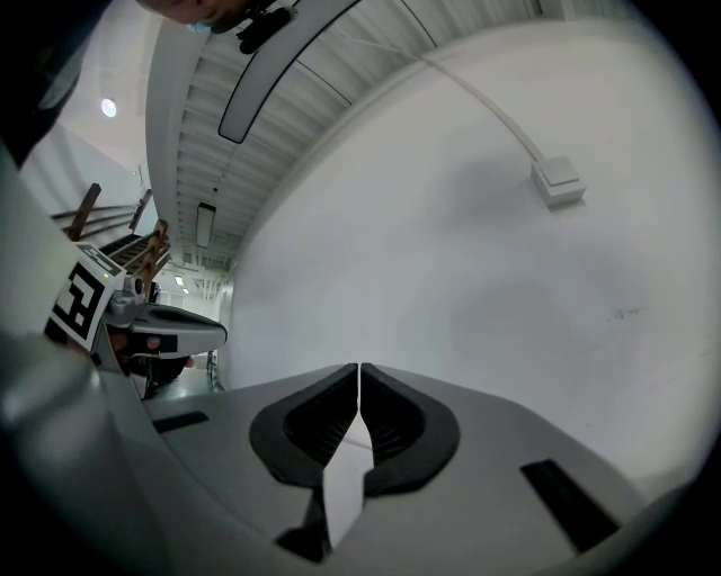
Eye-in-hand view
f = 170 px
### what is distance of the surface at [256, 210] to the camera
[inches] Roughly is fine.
Approximately 80 inches

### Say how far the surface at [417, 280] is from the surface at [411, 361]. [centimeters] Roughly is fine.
Approximately 19 centimeters

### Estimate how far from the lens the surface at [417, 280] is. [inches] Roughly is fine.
Approximately 15 inches

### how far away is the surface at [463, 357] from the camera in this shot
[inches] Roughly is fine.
Approximately 11 inches

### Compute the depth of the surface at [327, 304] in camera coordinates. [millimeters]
Approximately 598 millimeters

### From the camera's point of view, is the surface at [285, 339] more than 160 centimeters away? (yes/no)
No

